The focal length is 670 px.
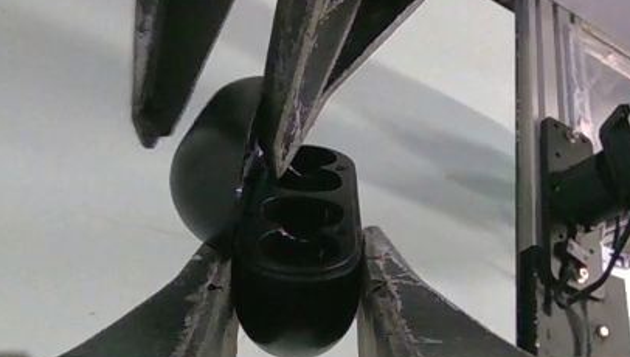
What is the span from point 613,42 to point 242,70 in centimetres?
57.4

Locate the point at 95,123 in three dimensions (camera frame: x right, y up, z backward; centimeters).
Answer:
(-16.0, 4.1, -48.4)

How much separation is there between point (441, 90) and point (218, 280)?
23.70 inches

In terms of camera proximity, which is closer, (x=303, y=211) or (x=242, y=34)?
(x=303, y=211)

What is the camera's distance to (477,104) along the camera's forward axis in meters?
0.703

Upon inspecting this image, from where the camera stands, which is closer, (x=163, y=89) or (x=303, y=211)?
(x=303, y=211)

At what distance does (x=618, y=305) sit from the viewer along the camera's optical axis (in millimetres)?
659

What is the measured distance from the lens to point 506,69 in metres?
0.758

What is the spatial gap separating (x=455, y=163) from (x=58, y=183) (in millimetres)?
367

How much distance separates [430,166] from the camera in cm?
63.0

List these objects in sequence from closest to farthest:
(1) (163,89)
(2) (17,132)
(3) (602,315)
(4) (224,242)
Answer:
(4) (224,242), (1) (163,89), (2) (17,132), (3) (602,315)

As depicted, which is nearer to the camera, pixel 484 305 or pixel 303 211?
pixel 303 211

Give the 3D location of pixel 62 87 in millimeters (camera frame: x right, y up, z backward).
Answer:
(-184, 67, -484)

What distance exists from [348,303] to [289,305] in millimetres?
11

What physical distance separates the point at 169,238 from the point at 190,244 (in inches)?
0.60

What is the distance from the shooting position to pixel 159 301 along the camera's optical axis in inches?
3.91

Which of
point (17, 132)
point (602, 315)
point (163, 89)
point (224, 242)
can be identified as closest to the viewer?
point (224, 242)

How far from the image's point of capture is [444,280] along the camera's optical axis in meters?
0.578

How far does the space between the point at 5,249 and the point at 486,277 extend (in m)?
0.396

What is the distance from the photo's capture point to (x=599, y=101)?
32.06 inches

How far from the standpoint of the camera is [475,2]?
78.7 cm

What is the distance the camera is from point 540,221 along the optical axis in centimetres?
65.2

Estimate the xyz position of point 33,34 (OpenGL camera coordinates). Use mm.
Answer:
(-210, 107, -491)
